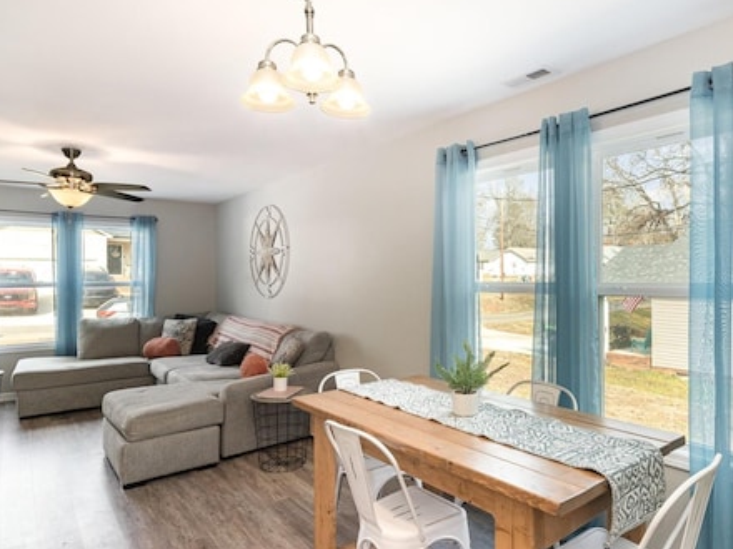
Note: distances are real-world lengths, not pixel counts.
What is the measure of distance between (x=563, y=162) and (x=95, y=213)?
19.6 feet

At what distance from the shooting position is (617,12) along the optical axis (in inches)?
75.8

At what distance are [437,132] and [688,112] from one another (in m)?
1.68

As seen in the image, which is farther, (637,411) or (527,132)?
(527,132)

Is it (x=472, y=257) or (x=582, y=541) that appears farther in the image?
(x=472, y=257)

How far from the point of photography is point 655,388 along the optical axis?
2229mm

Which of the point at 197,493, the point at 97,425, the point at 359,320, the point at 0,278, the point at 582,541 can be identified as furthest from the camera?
the point at 0,278

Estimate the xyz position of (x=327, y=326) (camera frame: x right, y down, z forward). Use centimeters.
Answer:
(-35, 51, 466)

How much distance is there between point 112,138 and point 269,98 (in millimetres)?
2776

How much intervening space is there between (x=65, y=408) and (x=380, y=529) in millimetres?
4752

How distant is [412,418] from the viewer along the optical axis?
2.06 meters

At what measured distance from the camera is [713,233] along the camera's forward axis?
6.06 ft

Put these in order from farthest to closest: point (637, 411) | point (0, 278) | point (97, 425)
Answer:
point (0, 278) → point (97, 425) → point (637, 411)

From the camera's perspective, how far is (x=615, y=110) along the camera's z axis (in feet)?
7.56

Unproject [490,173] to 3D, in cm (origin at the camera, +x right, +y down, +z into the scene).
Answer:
(83, -66, 310)

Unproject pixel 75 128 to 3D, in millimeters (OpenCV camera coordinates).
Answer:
(-2035, -1029, 3705)

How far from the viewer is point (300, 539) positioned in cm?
265

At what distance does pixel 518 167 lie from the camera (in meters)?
2.93

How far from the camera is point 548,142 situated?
2.53 meters

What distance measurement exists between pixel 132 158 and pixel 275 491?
318 cm

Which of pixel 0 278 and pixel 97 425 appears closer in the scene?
pixel 97 425

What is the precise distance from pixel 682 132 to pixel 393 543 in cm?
223

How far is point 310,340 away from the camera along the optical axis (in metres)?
4.39
